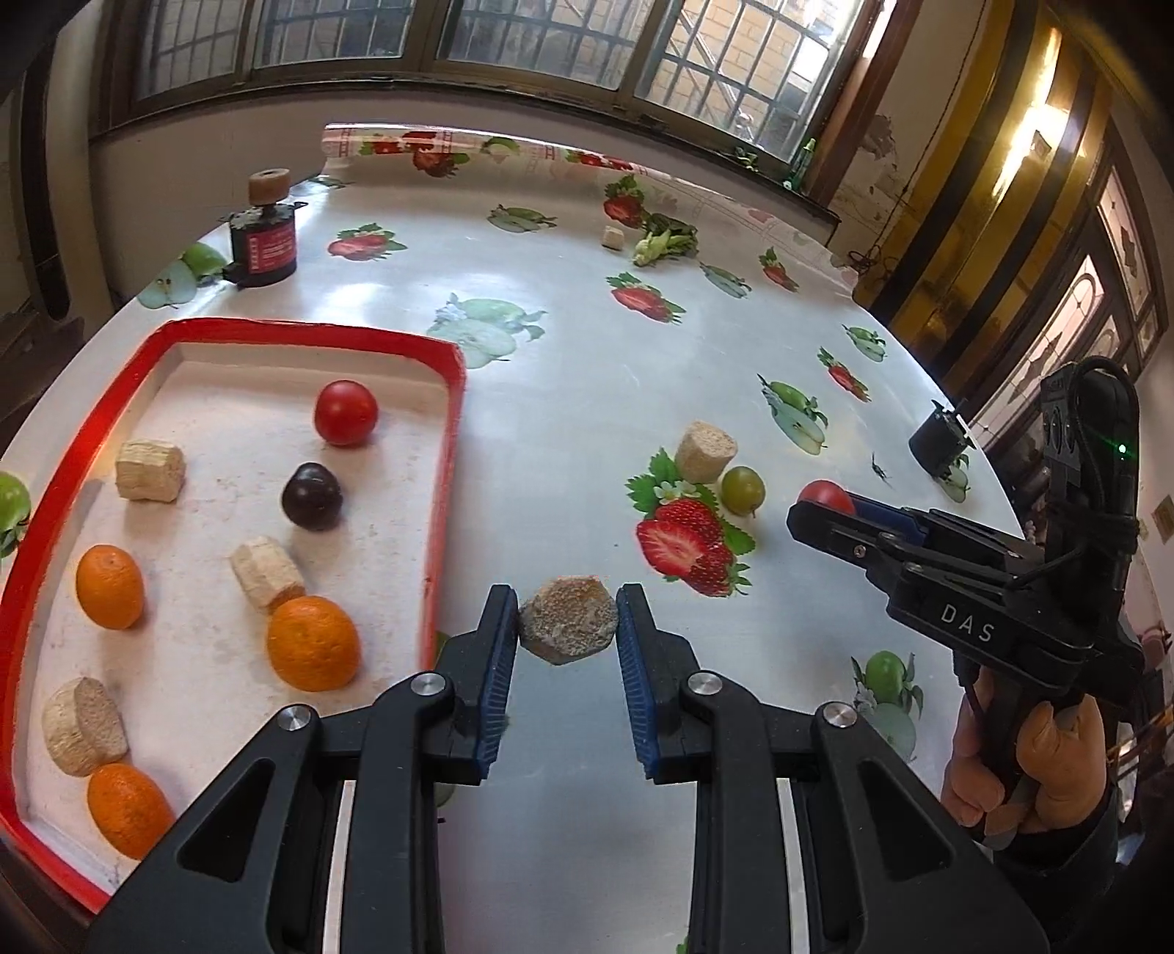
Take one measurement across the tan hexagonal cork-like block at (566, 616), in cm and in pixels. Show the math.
Physical size ~ 2.3 cm
Endpoints: (556, 578), (578, 660)
Apparent size = sqrt((578 - 556)**2 + (660 - 578)**2) = 85 px
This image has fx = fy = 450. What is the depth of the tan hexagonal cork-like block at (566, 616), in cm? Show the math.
Depth = focal length * physical size / apparent size = 450 * 2.3 / 85 = 12.2 cm
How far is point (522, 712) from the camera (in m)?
0.156
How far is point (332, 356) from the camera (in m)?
0.228
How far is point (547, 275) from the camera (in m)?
0.378
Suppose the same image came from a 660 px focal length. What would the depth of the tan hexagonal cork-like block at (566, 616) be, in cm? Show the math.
Depth = focal length * physical size / apparent size = 660 * 2.3 / 85 = 17.9 cm
